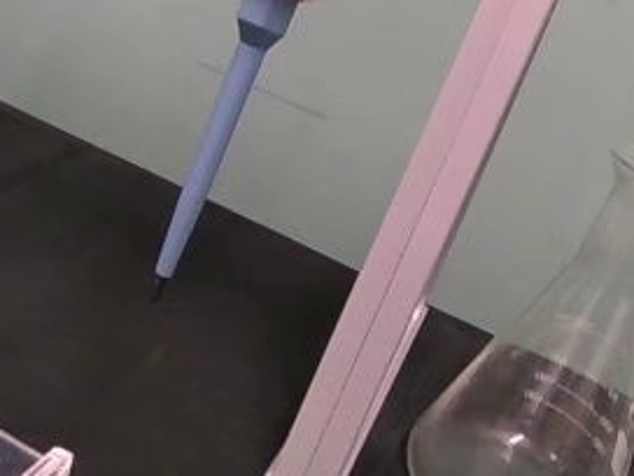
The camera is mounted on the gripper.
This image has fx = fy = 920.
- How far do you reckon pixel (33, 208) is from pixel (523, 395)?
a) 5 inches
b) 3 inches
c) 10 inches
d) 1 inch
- c
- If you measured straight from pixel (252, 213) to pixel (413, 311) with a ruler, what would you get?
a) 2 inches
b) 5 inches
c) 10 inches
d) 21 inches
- d
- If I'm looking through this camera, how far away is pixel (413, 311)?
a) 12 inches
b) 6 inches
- a
